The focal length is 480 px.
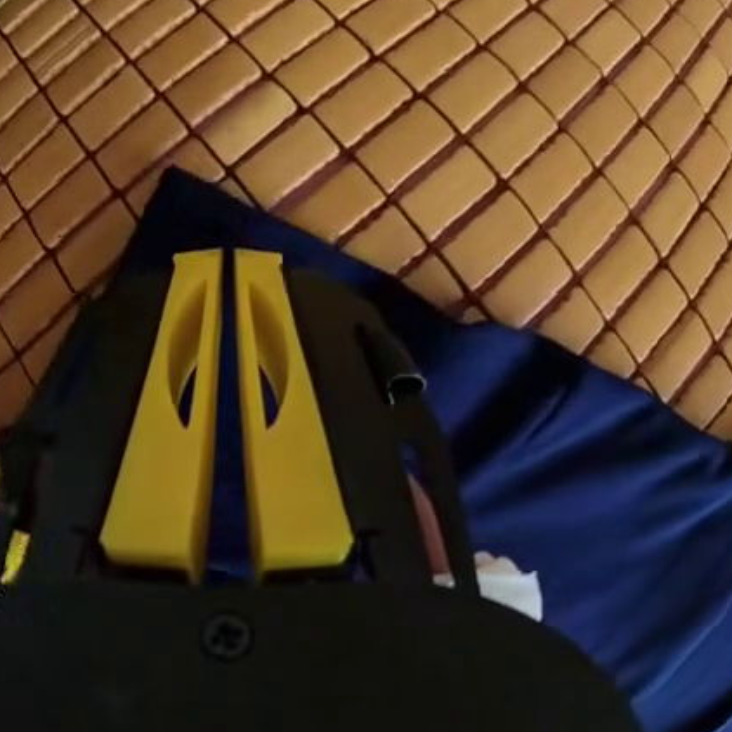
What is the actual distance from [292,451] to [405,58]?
0.164 metres

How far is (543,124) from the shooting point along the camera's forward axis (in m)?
0.175

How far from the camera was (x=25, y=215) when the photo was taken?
0.156 meters

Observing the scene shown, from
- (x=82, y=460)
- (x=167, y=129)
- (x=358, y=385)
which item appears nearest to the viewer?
(x=82, y=460)

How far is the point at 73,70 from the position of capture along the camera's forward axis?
0.498ft

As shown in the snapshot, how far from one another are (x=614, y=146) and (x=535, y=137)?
0.039 meters

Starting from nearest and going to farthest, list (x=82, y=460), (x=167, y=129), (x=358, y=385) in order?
(x=82, y=460)
(x=358, y=385)
(x=167, y=129)

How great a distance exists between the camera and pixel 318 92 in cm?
16.4

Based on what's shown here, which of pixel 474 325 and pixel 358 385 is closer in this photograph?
pixel 358 385

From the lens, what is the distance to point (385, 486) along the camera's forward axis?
74mm

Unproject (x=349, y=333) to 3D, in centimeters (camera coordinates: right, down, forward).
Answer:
(-0.3, -0.6, 9.3)

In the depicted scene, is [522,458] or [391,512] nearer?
[391,512]

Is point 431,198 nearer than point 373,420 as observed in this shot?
No

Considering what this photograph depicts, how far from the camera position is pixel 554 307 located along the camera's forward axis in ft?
0.593

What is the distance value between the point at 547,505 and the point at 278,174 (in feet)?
0.516

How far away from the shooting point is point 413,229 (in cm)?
17.2

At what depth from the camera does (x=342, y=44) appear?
0.539 feet

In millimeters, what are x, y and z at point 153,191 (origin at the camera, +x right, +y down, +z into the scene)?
(-78, -64, 160)

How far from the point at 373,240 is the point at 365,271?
0.013 metres

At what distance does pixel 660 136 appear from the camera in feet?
0.602

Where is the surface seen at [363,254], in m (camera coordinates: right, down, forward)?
(0.000, -0.039, 0.170)

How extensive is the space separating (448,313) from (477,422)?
39mm

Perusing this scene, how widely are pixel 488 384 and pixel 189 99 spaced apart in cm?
15.2
